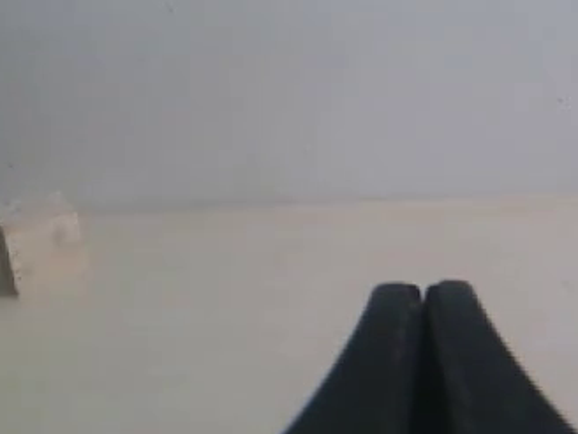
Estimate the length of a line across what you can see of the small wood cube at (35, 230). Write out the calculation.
Physical span ≈ 6.2 cm
Opposite edges: (28, 200), (49, 284)
Apparent span = √((49 − 28)² + (284 − 200)²) = 87 px
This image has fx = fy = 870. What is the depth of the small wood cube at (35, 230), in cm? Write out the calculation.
Distance = focal length × physical span / apparent span = 870 × 6.2 / 87 = 62.0 cm
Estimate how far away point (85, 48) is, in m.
0.69
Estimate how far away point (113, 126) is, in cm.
71.0
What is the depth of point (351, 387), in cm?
8.7
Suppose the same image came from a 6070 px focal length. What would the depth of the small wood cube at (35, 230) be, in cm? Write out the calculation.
Distance = focal length × physical span / apparent span = 6070 × 6.2 / 87 = 432.6 cm
